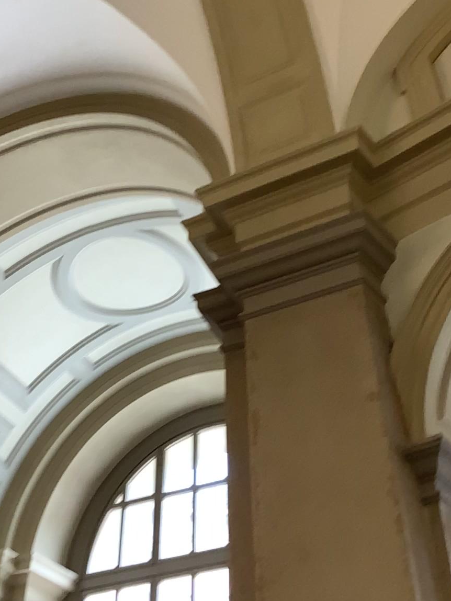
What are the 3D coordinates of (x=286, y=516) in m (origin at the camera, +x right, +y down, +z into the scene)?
(0.22, 0.77, 3.01)

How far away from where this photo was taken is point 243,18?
453 centimetres

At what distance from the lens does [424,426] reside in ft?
10.7

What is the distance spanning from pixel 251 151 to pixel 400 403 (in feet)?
5.68

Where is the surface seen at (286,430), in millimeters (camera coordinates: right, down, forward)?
(235, 498, 3235)

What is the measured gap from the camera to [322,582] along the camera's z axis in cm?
280

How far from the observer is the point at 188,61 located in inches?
185

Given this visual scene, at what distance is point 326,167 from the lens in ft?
13.0

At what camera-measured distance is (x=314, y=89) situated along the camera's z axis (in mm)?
4273

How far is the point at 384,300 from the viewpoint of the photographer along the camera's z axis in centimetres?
353

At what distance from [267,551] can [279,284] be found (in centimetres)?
119

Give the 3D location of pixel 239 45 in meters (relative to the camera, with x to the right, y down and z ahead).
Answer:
(0.08, -1.39, 4.53)

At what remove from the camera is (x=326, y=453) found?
3.09 m

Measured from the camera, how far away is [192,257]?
14.8 ft
